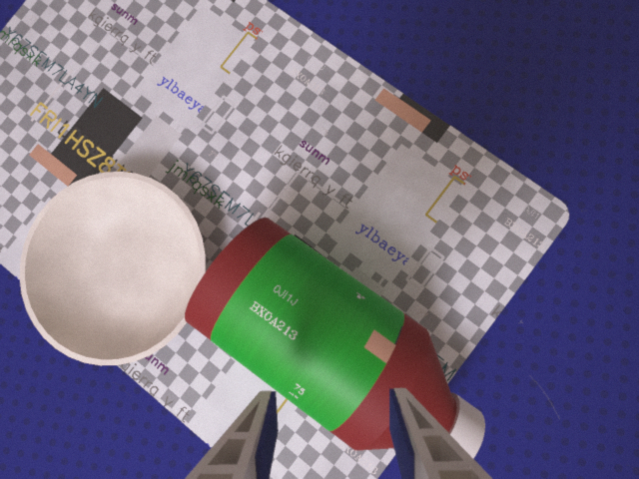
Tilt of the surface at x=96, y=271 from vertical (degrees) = 89
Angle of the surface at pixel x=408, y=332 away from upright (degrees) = 34
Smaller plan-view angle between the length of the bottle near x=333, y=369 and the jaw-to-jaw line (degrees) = 37
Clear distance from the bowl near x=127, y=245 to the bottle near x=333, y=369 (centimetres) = 0.6
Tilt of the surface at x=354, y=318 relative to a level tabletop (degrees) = 35
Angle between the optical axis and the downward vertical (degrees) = 6
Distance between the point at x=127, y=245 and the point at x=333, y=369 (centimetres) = 15.0
